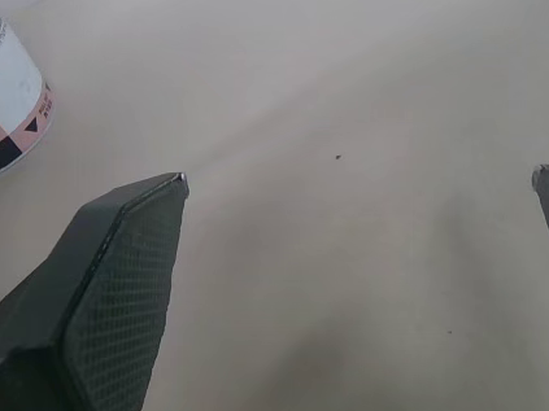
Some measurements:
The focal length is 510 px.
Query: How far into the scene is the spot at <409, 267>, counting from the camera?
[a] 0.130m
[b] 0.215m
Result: [a]
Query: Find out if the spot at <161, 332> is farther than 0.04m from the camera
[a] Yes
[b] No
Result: [a]
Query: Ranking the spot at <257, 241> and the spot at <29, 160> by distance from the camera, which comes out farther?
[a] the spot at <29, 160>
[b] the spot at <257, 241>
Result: [a]
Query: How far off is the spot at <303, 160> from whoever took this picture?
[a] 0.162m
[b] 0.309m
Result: [a]
